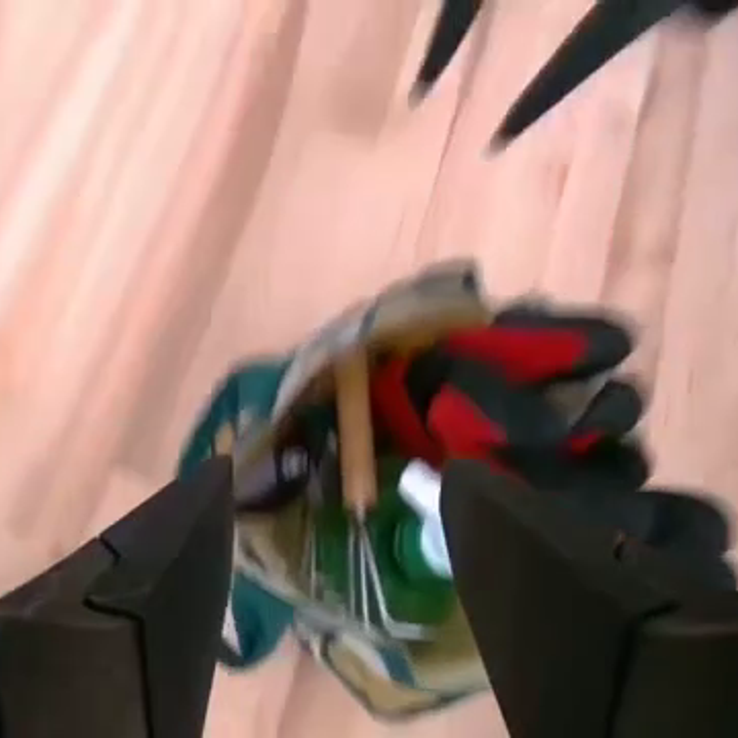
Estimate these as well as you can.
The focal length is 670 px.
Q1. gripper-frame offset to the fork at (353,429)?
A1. 1.9 centimeters right; 5.8 centimeters down; 15.2 centimeters forward

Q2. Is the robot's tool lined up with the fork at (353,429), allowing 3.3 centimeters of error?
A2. No

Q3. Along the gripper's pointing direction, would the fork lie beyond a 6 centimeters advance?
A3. Yes

